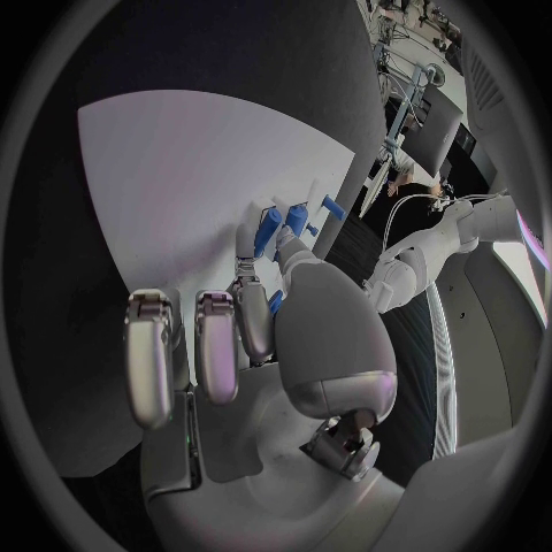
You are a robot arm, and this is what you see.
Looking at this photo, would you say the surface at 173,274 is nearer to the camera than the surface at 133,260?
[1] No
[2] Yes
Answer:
[1]
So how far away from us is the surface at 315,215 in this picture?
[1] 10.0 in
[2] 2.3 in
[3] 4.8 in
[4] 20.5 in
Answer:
[1]
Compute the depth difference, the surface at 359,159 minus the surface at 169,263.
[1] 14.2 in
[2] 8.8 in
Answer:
[2]
